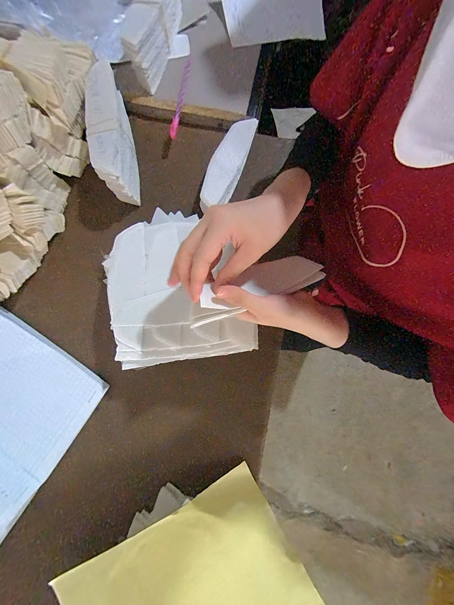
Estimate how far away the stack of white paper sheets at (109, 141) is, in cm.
39.8
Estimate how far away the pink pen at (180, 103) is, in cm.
43.8
